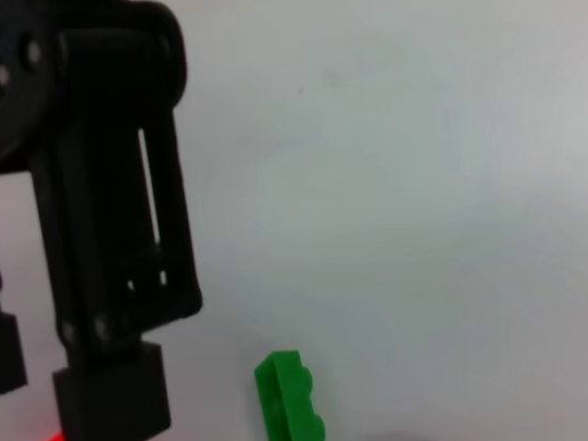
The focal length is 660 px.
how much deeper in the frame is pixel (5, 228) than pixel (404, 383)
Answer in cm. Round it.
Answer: ~5 cm
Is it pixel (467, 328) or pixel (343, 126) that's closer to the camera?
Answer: Pixel (467, 328)
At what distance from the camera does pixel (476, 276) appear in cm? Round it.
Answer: ~22 cm
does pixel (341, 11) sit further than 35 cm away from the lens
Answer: No
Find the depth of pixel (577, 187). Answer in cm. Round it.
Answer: ~23 cm
